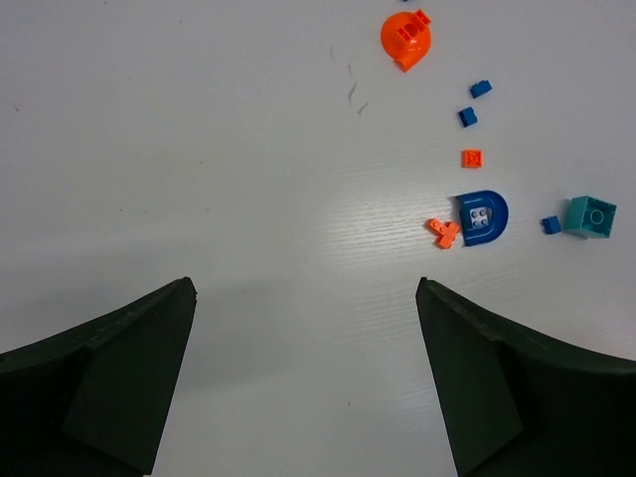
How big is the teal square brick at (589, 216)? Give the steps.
True size ≈ 3.5 cm
Endpoints: (585, 236), (594, 198)
Size in pixels = √((594 - 585)² + (236 - 198)²) = 39 px
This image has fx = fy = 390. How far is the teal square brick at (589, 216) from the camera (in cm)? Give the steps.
Distance = focal length × true size / size in pixels = 390 × 3.5 / 39 = 35.0 cm
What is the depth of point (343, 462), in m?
0.337
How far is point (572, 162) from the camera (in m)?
0.371
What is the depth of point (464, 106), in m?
0.360
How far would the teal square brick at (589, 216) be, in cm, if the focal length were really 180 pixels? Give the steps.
Distance = focal length × true size / size in pixels = 180 × 3.5 / 39 = 16.2 cm
